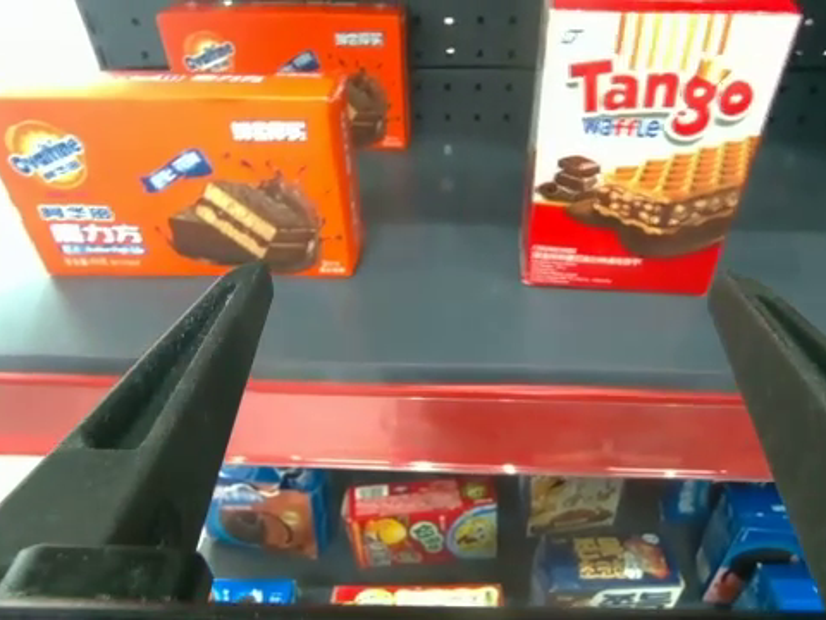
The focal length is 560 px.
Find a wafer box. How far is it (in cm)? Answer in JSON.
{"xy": [661, 69], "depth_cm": 23.4}
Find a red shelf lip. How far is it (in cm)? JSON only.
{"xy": [470, 429], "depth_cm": 25.1}
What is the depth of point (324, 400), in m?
0.244
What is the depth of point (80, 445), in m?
0.075
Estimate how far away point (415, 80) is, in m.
0.470
